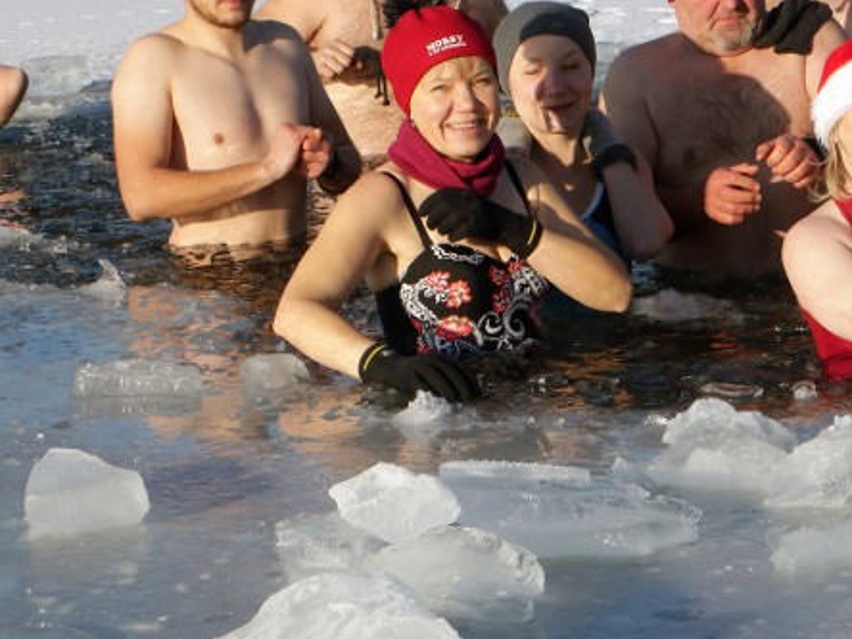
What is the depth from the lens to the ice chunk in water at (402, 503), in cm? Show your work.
Edges: (333, 503), (459, 503)
Actual size across the view: about 24.7 cm
Apparent size = 459 - 333 = 126 px
Focal length: about 4060 px
Distance from the camera = focal length * actual size / apparent size = 4060 * 24.7 / 126 = 795.9 cm
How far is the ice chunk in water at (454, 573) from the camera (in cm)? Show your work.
Edges: (384, 546), (528, 618)
Actual size across the view: about 30.4 cm
Apparent size = sqrt((528 - 384)^2 + (618 - 546)^2) = 161 px
Distance from the camera = focal length * actual size / apparent size = 4060 * 30.4 / 161 = 766.6 cm
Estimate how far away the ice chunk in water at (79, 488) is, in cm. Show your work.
Edges: (23, 497), (149, 497)
Actual size across the view: about 26.5 cm
Apparent size = 149 - 23 = 126 px
Distance from the camera = focal length * actual size / apparent size = 4060 * 26.5 / 126 = 853.9 cm
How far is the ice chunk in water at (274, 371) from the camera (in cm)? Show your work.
Edges: (239, 374), (308, 369)
Actual size across the view: about 19.3 cm
Apparent size = sqrt((308 - 239)^2 + (374 - 369)^2) = 69 px
Distance from the camera = focal length * actual size / apparent size = 4060 * 19.3 / 69 = 1135.6 cm
